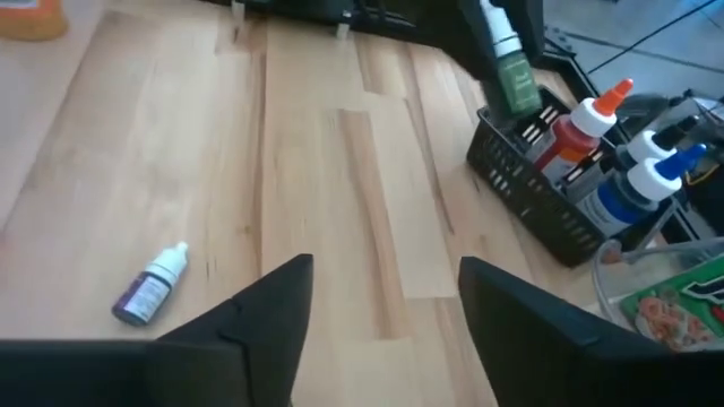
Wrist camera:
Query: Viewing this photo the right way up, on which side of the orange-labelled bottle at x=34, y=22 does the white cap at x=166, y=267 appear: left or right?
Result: right
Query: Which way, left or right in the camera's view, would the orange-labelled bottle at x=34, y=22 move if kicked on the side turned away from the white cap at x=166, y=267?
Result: right
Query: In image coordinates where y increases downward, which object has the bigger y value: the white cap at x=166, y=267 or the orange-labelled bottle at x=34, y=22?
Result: the white cap
